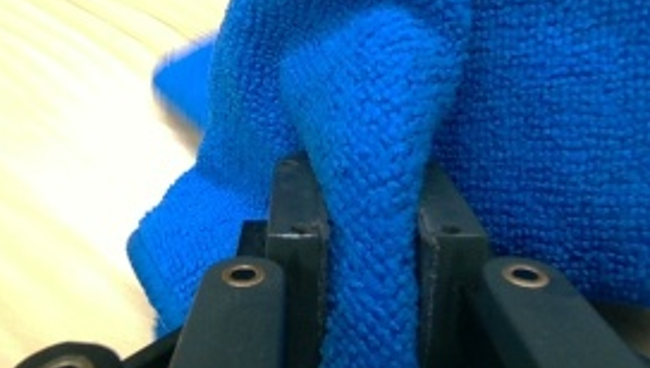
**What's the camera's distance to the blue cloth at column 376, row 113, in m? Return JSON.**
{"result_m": 0.085}

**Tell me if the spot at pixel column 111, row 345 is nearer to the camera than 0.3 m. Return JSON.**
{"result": true}

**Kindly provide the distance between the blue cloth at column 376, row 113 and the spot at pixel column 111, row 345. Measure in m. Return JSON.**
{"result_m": 0.109}

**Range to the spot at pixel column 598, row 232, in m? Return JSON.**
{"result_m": 0.102}

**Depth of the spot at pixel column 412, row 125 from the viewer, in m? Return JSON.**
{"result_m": 0.086}

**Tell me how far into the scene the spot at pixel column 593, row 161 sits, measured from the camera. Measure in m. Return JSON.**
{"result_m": 0.098}

